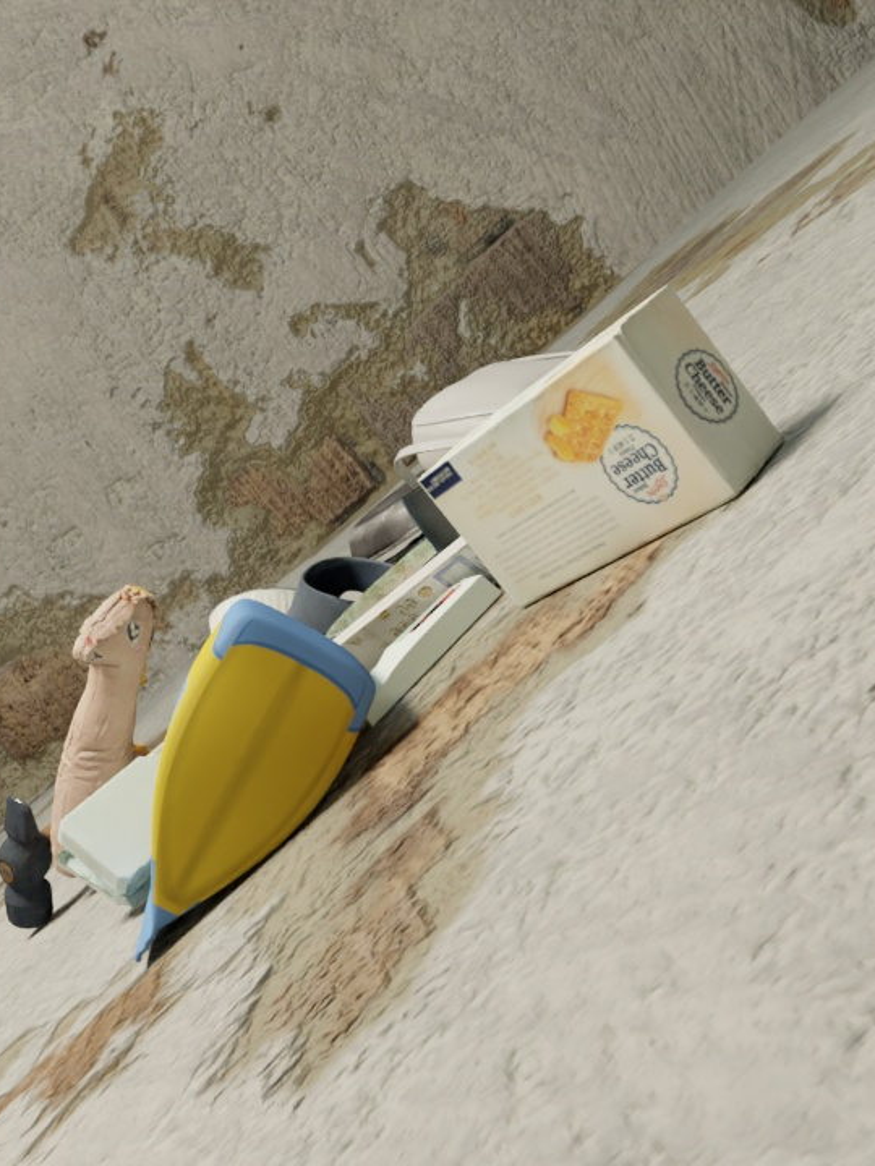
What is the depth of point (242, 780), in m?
0.855
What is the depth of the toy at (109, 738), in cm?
123.3
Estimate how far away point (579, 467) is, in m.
0.806
